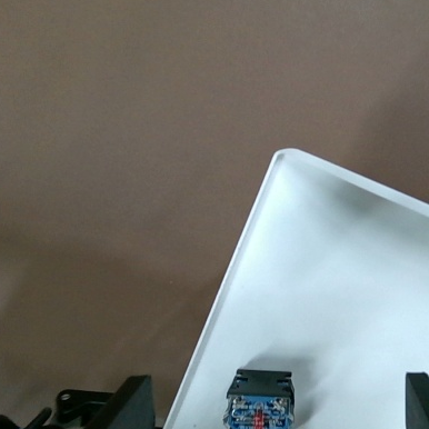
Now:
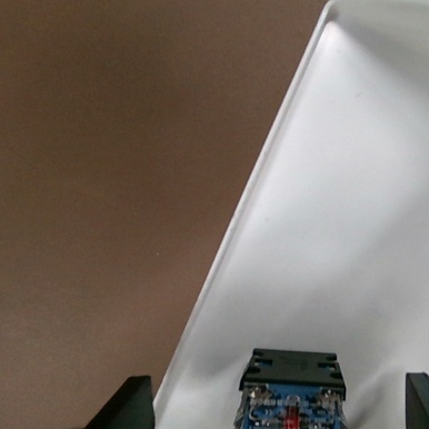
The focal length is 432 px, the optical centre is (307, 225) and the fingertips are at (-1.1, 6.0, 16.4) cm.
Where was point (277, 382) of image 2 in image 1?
[249, 394]
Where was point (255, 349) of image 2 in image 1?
[238, 369]
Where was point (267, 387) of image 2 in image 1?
[242, 397]
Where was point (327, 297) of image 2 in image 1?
[286, 335]
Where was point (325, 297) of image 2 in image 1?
[284, 335]
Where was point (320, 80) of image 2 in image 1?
[275, 195]
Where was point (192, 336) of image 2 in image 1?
[197, 361]
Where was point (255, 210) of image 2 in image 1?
[234, 282]
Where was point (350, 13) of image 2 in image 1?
[292, 157]
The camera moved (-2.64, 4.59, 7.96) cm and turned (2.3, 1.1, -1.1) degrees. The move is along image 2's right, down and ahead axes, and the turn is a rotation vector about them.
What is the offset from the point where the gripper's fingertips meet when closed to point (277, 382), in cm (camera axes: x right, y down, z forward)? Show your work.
Match in image 1: (249, 394)
Lens distortion: small
Corrected for the turn = (249, 394) rotated by (-2.3, -1.1, 1.1) degrees = (236, 414)
Shift in x = 236 − 277 = -41 px
Pixels from centre = 236 − 307 = -71 px
Depth = (focal length × move right − pixels from centre × move ahead) ÷ shift = (432 × (-2.64) − (-71) × 7.96) ÷ (-41) = (-1140.48 − (-565.16)) ÷ (-41) = -575.32 ÷ (-41) = 14.0 cm
Right of the camera = (x − centre x) × depth ÷ focal length = (277 − 307) × 14.0 ÷ 432 = -1.0 cm
Down from the camera = (y − centre y) × depth ÷ focal length = (382 − 225) × 14.0 ÷ 432 = 5.1 cm
Offset = (right, down, depth) − fingertips = (-1.0, 5.1, 14.0) − (-1.1, 6.0, 16.4) = (0.1, -0.9, -2.4) cm
Would closing now pinch that exact spot? maybe
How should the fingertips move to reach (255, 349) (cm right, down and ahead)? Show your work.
Match in image 1: (238, 369)
Lens distortion: small
Corrected for the turn = (238, 369) rotated by (-2.3, -1.1, 1.1) degrees = (225, 388)
Shift in y = 388 − 349 = 39 px
Pixels from centre = 388 − 225 = 163 px
Depth = (focal length × move down − pixels from centre × move ahead) ÷ shift = (432 × 4.59 − 163 × 7.96) ÷ 39 = (1982.88 − 1297.48) ÷ 39 = 685.4 ÷ 39 = 17.6 cm
Right of the camera = (x − centre x) × depth ÷ focal length = (255 − 307) × 17.6 ÷ 432 = -2.1 cm
Down from the camera = (y − centre y) × depth ÷ focal length = (349 − 225) × 17.6 ÷ 432 = 5.1 cm
Offset = (right, down, depth) − fingertips = (-2.1, 5.1, 17.6) − (-1.1, 6.0, 16.4) = (-1.0, -0.9, 1.2) cm
Would closing now pinch that exact spot? maybe
